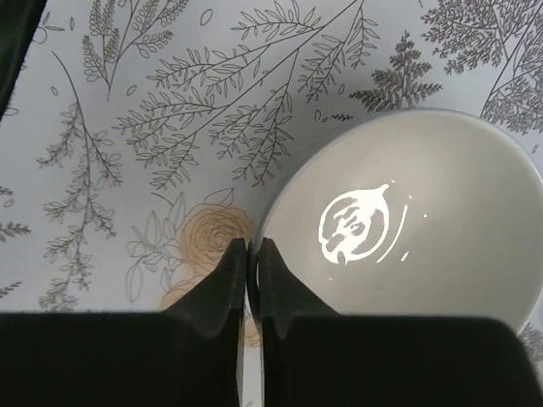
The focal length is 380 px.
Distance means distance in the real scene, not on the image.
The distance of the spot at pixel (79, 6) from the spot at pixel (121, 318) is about 17.2 cm.
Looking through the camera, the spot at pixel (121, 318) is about 3.5 cm away.
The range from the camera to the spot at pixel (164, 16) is 16.6 cm.
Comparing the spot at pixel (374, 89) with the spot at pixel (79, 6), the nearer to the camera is the spot at pixel (79, 6).
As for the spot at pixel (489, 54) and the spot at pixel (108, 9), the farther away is the spot at pixel (489, 54).
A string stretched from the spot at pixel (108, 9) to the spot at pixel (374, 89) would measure 12.9 cm.
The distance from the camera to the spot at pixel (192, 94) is 17.6 cm.
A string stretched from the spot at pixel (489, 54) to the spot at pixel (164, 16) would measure 16.0 cm.
